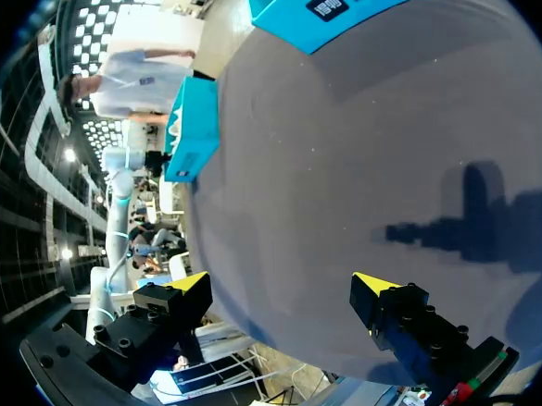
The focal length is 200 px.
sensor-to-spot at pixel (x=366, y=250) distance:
25 centimeters.
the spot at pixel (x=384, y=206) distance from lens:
23 centimeters.
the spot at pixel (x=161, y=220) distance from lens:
424 centimeters.
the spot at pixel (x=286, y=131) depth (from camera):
37 centimeters.
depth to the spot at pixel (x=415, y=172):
19 centimeters.
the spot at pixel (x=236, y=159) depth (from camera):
52 centimeters.
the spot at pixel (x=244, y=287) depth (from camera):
53 centimeters.
